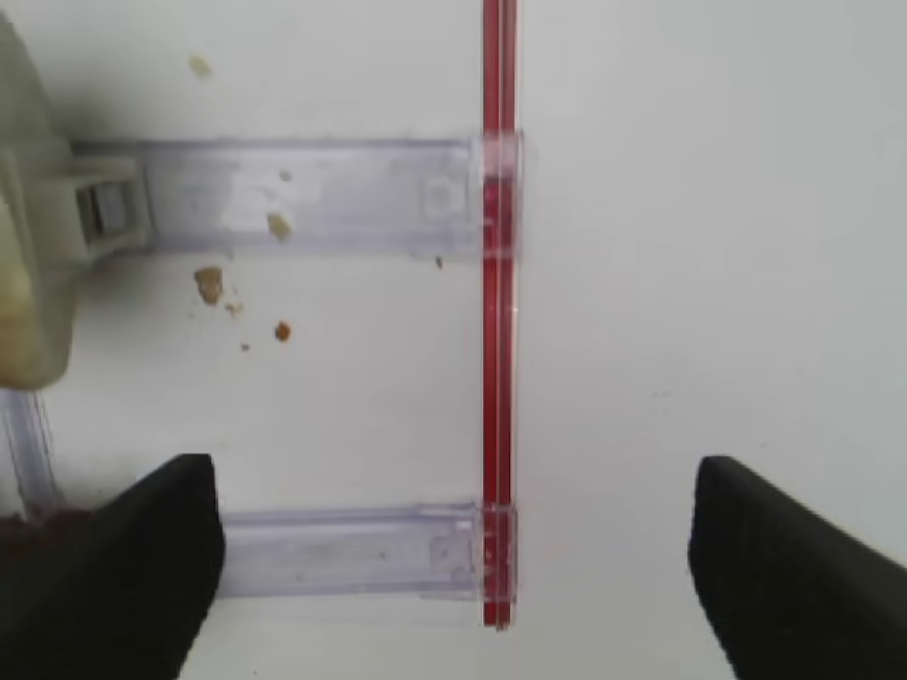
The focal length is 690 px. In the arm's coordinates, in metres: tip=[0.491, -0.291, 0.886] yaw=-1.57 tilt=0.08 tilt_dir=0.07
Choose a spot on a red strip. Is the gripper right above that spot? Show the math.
Red strip: pixel (496, 282)
Going straight down, the gripper lands at: (456, 311)
Offset right in the image: about 0.013 m
Offset up in the image: about 0.010 m
Image right, in the arm's axes = (cos(yaw), sin(yaw)) = (cos(-1.57), sin(-1.57)) = (0.001, -1.000)
Image up, in the arm's axes = (-sin(yaw), cos(yaw)) = (1.000, 0.001)
Move = offset right * image right + offset up * image up = 0.013 * (0.001, -1.000) + 0.010 * (1.000, 0.001) = (0.010, -0.013) m
Goal = tip + move = (0.491, -0.291) + (0.010, -0.013) = (0.501, -0.304) m
Length of the move = sqrt(0.010^2 + (-0.013)^2) = 0.016 m
Lined up (within 0.02 m)? 0.016 < 0.02, so yes
